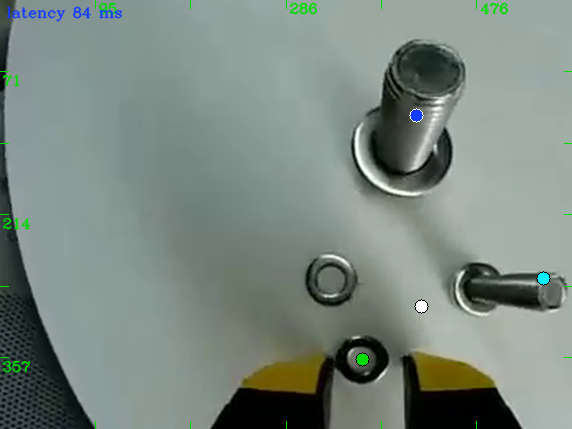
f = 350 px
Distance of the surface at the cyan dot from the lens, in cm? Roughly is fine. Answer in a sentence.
The camera's distance to the surface at the cyan dot comes out to 6 cm.
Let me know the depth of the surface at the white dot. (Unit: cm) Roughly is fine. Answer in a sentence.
Relative to the camera, the surface at the white dot sits at a depth of 12 cm.
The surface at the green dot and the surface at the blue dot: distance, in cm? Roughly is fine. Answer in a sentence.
Measured in 3D, the distance from the surface at the green dot to the surface at the blue dot is 9 cm.
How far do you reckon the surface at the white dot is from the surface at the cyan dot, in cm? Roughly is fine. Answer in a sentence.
A straight line from the surface at the white dot to the surface at the cyan dot would be 6 cm long.
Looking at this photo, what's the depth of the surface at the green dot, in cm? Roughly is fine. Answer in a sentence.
Relative to the camera, the surface at the green dot sits at a depth of 12 cm.
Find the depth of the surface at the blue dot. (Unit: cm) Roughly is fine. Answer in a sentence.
The distance between the lens and the surface at the blue dot is 8 cm.
